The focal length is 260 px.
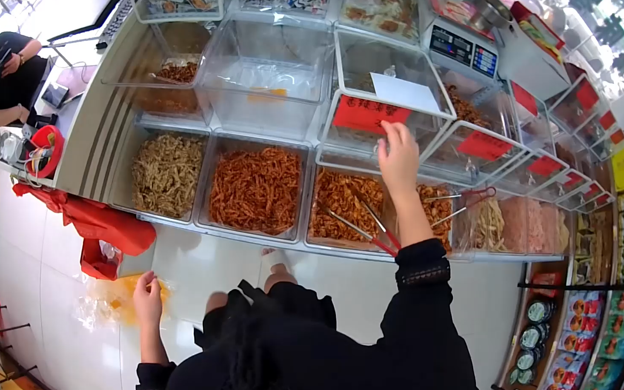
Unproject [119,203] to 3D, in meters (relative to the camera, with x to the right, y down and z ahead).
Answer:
(-0.587, 0.029, 0.651)

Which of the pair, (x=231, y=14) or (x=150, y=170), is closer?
(x=231, y=14)

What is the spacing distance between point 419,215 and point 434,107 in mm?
270

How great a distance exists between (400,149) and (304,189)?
0.353 metres

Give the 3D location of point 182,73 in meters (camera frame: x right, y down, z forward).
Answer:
(-0.424, -0.409, 0.732)

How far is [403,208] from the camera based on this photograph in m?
0.431

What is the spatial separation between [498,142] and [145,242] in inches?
48.82

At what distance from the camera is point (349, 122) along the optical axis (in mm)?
601

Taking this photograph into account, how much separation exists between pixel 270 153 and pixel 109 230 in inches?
24.84

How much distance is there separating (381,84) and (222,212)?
1.770 ft

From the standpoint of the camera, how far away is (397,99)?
510 mm

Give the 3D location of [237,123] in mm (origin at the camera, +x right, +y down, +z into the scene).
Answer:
(-217, -209, 728)

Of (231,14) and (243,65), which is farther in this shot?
(243,65)

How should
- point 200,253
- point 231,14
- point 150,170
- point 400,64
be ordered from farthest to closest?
point 200,253, point 400,64, point 150,170, point 231,14

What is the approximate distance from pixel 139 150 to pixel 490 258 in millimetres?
1282

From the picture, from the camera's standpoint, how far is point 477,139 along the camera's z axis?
0.571 metres

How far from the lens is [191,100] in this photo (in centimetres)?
70.5

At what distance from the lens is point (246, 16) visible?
58.8 centimetres

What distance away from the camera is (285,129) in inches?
29.76

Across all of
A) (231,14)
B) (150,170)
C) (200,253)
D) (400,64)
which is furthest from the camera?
(200,253)

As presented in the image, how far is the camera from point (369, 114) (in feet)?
1.803

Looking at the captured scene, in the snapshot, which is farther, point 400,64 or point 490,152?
point 400,64

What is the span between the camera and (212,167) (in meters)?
0.764
